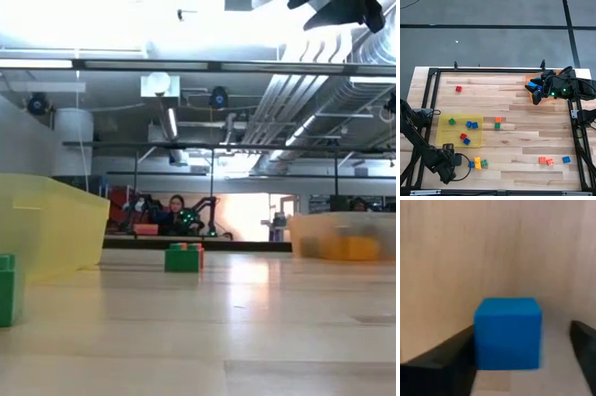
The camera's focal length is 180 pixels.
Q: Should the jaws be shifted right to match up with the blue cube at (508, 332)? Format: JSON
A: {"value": false}
